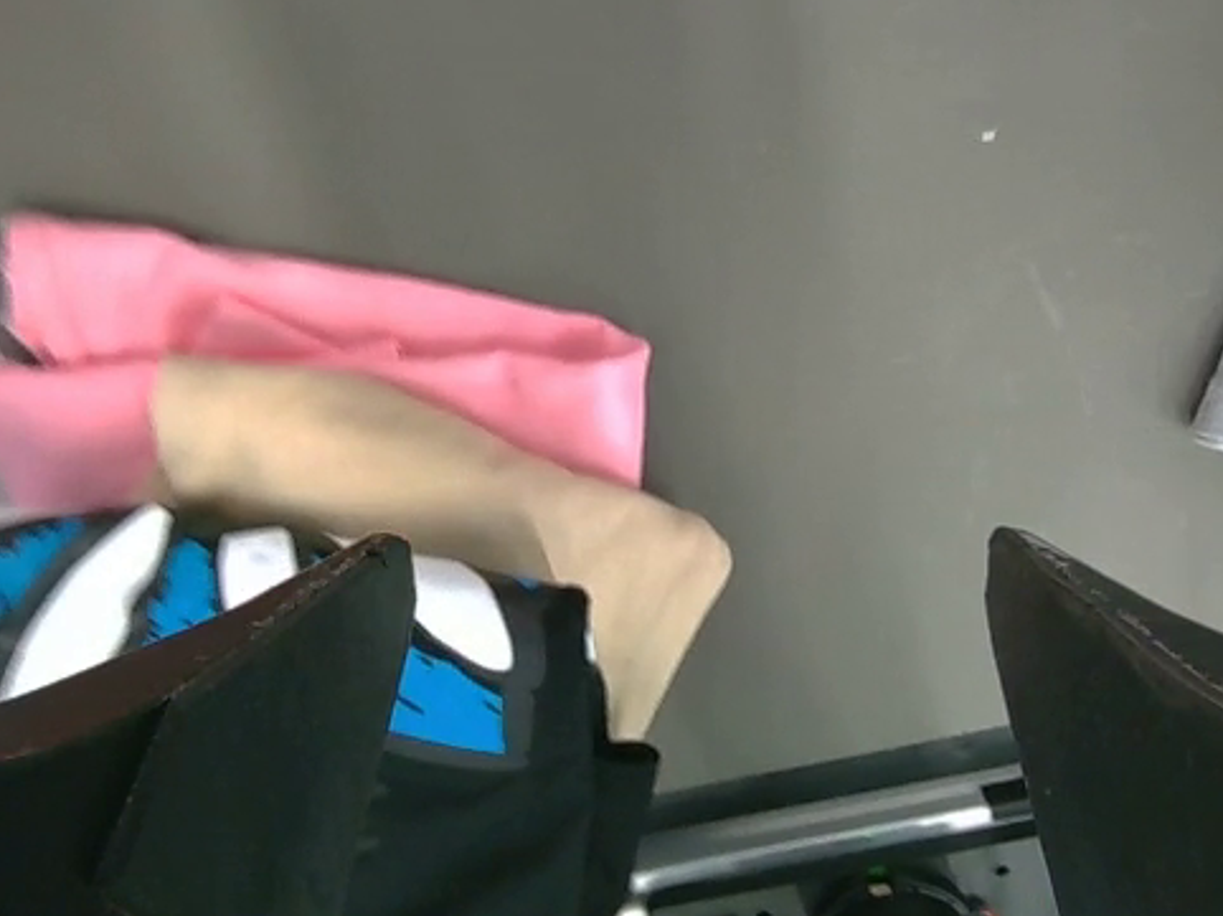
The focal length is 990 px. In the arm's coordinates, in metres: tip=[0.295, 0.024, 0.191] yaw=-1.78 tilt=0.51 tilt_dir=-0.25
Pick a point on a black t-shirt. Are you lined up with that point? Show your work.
Black t-shirt: pixel (490, 871)
Spot straight below the gripper: (688, 288)
Error right in the image ~ -0.062 m
Error up in the image ~ -0.160 m
Image right, in the arm's axes = (cos(yaw), sin(yaw)) = (cos(-1.78), sin(-1.78)) = (-0.208, -0.978)
Image up, in the arm's axes = (-sin(yaw), cos(yaw)) = (0.978, -0.208)
Move = error right * image right + error up * image up = -0.062 * (-0.208, -0.978) + (-0.160) * (0.978, -0.208) = (-0.144, 0.094) m
Target = tip + move = (0.295, 0.024) + (-0.144, 0.094) = (0.151, 0.118) m
Length of the move = sqrt((-0.144)**2 + 0.094**2) = 0.172 m
Lined up (within 0.02 m)? 0.172 >= 0.02, so no
